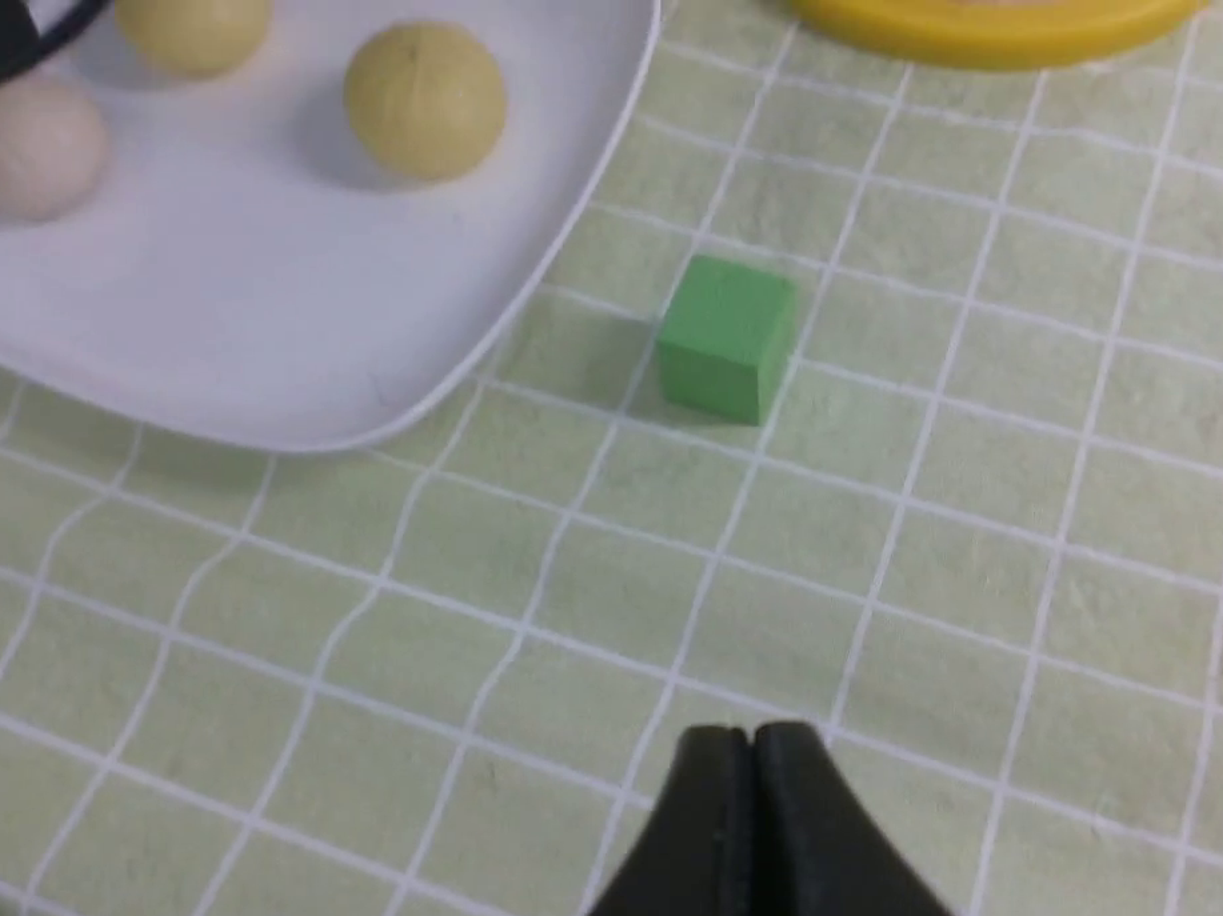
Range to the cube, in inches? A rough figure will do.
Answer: About 14 in from the camera.
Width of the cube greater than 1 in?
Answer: yep
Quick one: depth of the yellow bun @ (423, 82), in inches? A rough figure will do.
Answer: It's 16 in away.
